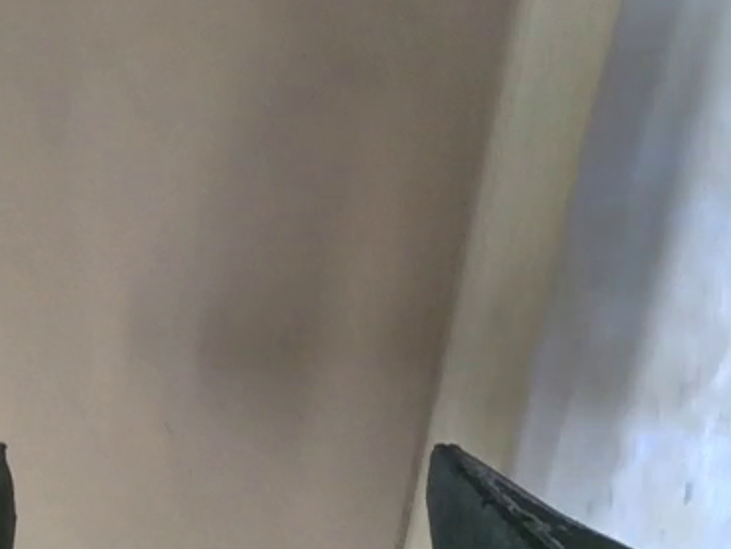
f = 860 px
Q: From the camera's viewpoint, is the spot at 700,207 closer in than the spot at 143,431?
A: yes
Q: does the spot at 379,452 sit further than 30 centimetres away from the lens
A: no
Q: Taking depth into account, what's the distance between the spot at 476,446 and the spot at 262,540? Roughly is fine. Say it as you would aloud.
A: six centimetres
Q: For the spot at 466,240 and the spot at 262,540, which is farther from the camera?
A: the spot at 262,540
